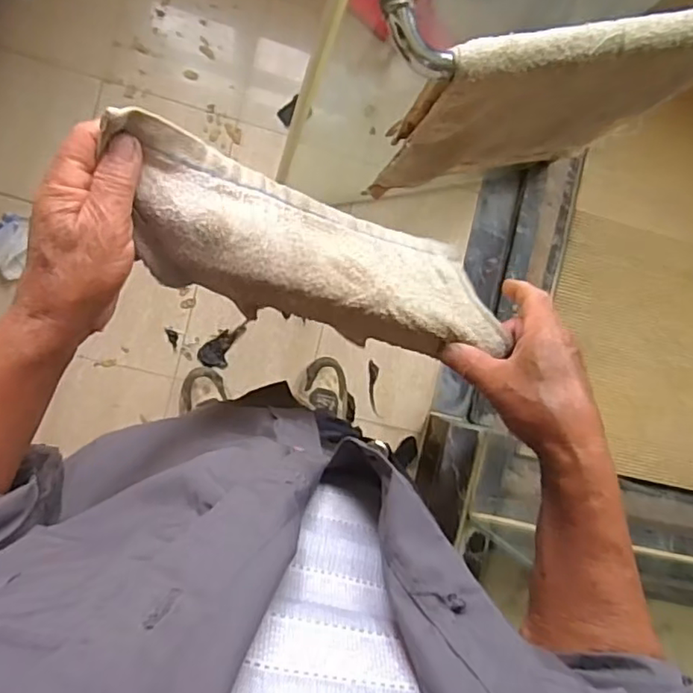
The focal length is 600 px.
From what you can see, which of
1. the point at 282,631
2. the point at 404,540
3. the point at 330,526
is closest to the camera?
the point at 282,631

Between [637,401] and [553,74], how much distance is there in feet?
4.199

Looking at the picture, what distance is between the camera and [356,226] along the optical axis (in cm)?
50.3

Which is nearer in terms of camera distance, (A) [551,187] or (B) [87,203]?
(B) [87,203]

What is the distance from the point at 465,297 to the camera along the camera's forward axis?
20.54 inches

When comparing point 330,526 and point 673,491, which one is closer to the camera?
point 330,526

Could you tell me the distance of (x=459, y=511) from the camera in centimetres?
134.6

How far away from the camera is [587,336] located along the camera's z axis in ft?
5.328

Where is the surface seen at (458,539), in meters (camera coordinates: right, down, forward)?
(0.247, 0.428, 1.344)

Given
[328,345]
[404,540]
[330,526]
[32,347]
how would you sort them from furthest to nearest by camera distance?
[328,345] → [32,347] → [330,526] → [404,540]

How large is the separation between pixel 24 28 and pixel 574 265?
57.63 inches

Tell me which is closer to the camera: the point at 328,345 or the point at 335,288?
the point at 335,288

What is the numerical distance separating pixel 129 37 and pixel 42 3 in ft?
0.681

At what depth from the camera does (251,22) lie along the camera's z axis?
1.461 metres

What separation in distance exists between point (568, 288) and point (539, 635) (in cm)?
130.2

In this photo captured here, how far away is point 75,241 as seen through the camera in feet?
1.190

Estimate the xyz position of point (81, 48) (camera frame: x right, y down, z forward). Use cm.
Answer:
(-62.7, -70.7, 138.1)

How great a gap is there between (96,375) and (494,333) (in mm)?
1156

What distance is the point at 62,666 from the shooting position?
0.184 meters

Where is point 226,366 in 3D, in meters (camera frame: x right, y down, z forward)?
(-0.282, 0.046, 1.386)

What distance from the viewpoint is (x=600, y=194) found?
1501 mm

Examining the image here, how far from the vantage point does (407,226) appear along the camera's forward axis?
1.475 m

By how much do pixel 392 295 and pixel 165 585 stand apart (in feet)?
1.021
